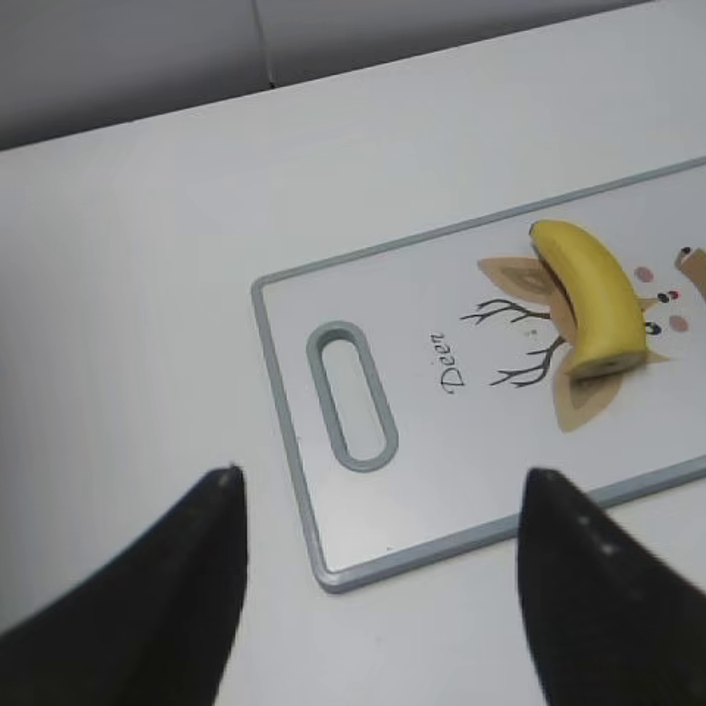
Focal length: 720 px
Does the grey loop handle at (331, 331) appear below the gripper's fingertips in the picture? No.
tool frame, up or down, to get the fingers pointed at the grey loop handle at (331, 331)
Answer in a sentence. It's down in the gripper's frame.
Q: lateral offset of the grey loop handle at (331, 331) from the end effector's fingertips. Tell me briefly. 2.8 cm left or so.
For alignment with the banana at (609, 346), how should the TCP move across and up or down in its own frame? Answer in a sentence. It's 13.4 cm right and 8.1 cm down in the gripper's frame.
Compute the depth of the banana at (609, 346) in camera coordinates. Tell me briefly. Roughly 41.3 cm from the viewpoint.
